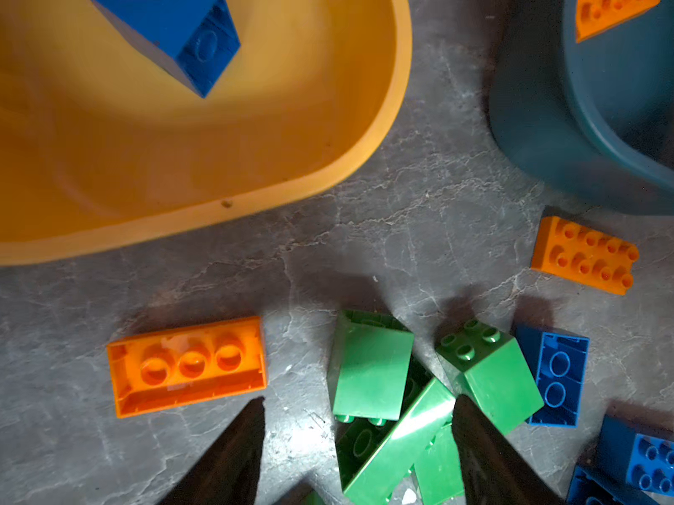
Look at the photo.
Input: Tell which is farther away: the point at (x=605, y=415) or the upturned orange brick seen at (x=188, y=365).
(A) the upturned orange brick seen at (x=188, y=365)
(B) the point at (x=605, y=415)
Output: B
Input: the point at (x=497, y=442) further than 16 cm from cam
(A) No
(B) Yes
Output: A
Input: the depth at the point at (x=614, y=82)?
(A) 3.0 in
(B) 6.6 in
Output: B
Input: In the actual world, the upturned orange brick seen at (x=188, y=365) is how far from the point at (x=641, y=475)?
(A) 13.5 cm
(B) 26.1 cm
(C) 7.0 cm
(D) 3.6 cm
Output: B
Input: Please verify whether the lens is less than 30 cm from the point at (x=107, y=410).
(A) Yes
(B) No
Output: A
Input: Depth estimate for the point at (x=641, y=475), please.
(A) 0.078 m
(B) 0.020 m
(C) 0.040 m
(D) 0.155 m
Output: D
